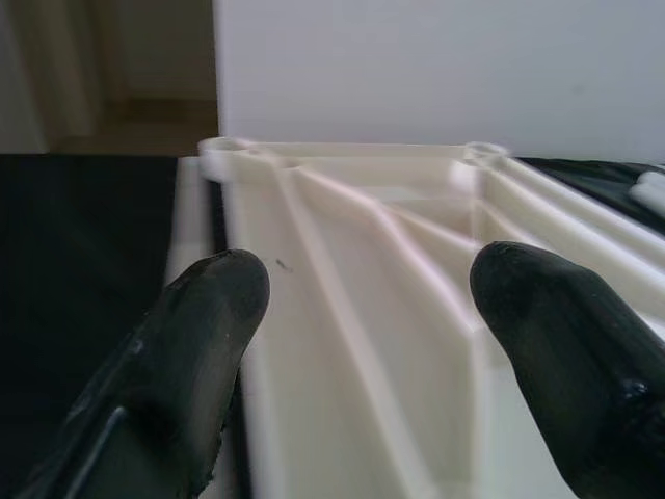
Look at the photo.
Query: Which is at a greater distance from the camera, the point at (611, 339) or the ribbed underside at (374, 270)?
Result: the ribbed underside at (374, 270)
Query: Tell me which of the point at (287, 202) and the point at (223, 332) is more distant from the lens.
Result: the point at (287, 202)
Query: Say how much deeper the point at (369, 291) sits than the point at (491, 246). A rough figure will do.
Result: 158 millimeters
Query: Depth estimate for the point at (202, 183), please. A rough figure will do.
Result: 399 millimeters
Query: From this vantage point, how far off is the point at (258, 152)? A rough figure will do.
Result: 437 millimeters
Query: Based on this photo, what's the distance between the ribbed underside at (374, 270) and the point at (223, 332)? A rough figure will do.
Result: 209 millimeters
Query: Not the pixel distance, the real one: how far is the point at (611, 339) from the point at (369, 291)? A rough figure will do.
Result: 197 millimeters
